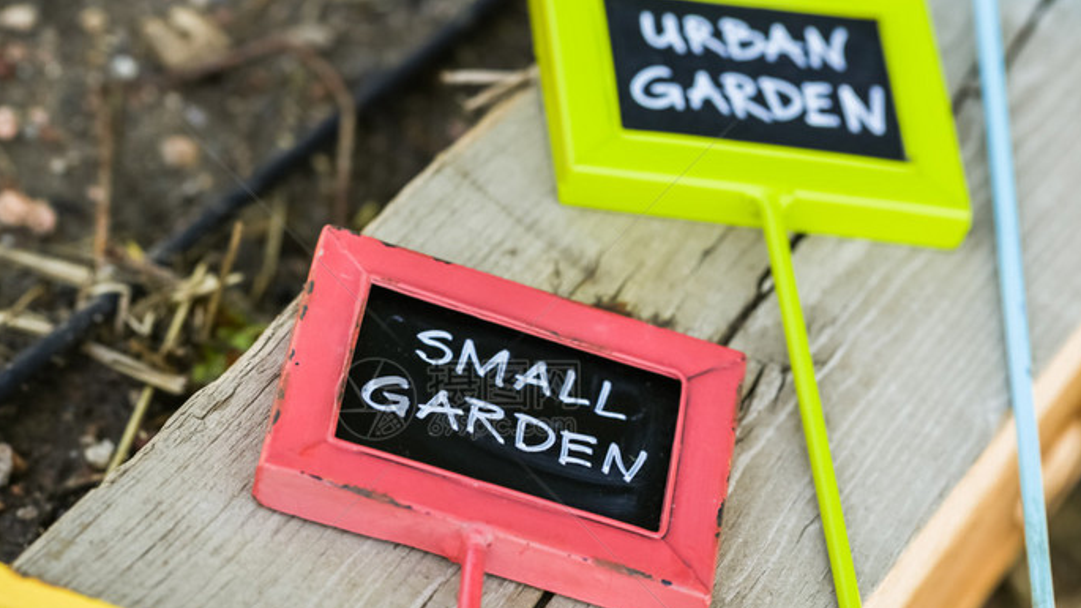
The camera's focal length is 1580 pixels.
[request] Tell me how far into the scene the garden label sign @ 501,441 sits, measured from the camera.
[reply] ~347 millimeters
[request] What depth does the camera see the red plastic frame @ 477,502 at?
[reply] ~339 millimeters
[request] Estimate, in the real 3D scene, the distance from the red plastic frame @ 477,502 to the garden label sign @ 501,441.
[reply] ~16 millimeters
